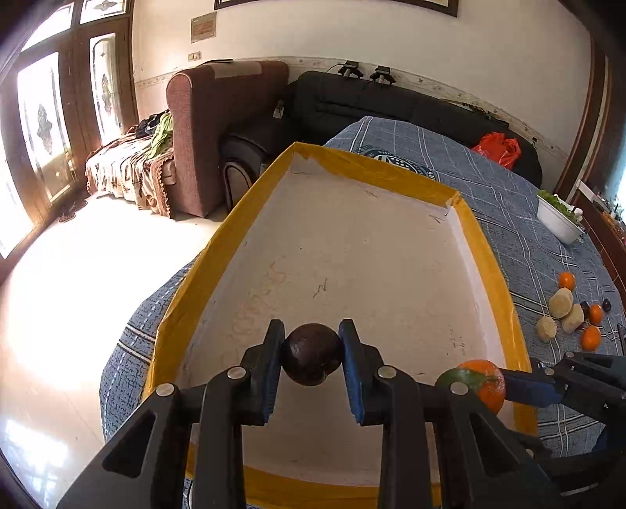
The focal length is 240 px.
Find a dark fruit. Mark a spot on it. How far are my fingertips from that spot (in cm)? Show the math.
Where the fingertips would meet: pixel (311, 326), depth ≈ 13.1 cm
Dark fruit: pixel (312, 352), depth ≈ 9.7 cm
Forward = object depth - fingertip depth = 9.7 - 13.1 = -3.4 cm
Right of the fingertips ≈ 0.0 cm
Down from the fingertips ≈ 0.3 cm
Straight-line distance = √(forward² + right² + down²) = √((-3.4)² + 0.0² + 0.3²) = 3.4 cm
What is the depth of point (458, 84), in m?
1.08
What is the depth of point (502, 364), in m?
0.13
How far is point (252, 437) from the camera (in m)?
0.10
